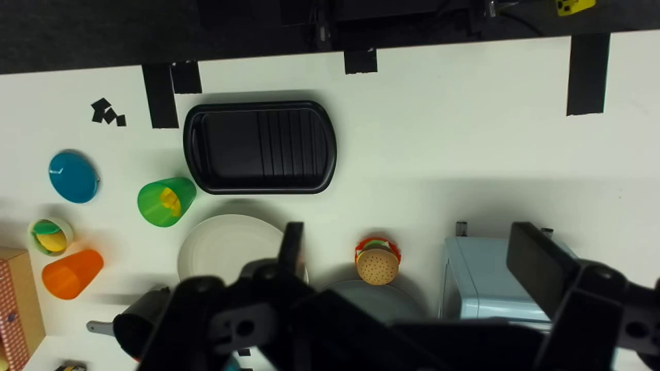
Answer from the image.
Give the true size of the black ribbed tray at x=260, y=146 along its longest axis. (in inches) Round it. The longest measurement of the black ribbed tray at x=260, y=146 is around 10 in.
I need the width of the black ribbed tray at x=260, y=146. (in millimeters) In reality, the black ribbed tray at x=260, y=146 is 152 mm wide.
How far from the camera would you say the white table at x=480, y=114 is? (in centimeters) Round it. From where the picture was taken, the white table at x=480, y=114 is about 58 cm away.
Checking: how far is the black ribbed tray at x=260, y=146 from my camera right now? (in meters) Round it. The range from the camera to the black ribbed tray at x=260, y=146 is 0.64 m.
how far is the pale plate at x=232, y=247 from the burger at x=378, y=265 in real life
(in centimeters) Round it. Measured in 3D, the distance from the burger at x=378, y=265 to the pale plate at x=232, y=247 is 28 cm.
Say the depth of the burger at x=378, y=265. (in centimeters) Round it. Along the camera's viewing axis, the burger at x=378, y=265 is 62 cm out.
